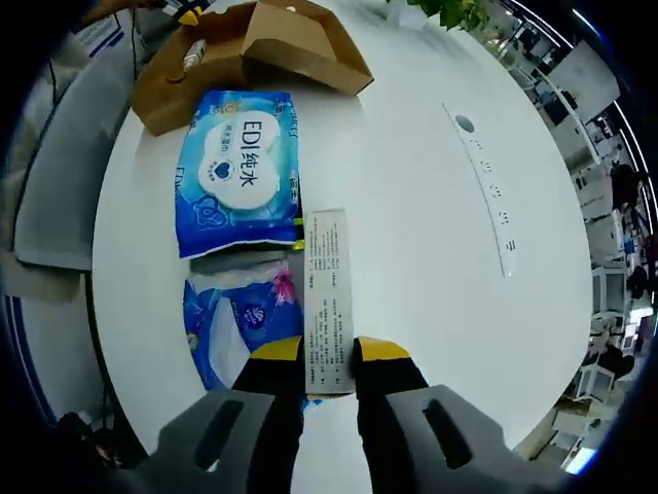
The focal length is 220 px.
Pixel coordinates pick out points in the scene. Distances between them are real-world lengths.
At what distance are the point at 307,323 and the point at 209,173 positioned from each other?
0.148 m

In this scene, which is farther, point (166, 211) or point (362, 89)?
point (362, 89)

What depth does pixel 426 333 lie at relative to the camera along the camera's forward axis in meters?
0.198

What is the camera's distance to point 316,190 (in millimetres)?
215

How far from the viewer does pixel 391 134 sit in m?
0.243

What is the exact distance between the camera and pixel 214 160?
164 millimetres

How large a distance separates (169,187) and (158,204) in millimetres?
23

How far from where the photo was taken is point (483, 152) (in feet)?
0.866

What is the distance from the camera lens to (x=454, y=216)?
229mm

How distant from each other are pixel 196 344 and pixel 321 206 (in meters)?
0.167

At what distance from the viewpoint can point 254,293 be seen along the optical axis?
143mm

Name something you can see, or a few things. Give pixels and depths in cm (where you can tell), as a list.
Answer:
- slim white carton (329, 301): 11.8 cm
- blue wet-wipe pack (239, 170): 16.7 cm
- shoe box (247, 51)

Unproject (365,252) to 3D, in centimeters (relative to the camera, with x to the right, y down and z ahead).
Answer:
(3.4, 0.9, 20.8)

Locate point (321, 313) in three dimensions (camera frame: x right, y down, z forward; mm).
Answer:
(-5, 39, 115)

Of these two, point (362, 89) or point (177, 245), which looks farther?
point (362, 89)

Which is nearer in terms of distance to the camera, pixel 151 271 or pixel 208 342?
pixel 208 342

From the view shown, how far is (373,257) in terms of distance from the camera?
0.681 feet

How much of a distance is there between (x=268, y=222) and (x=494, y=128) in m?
0.442
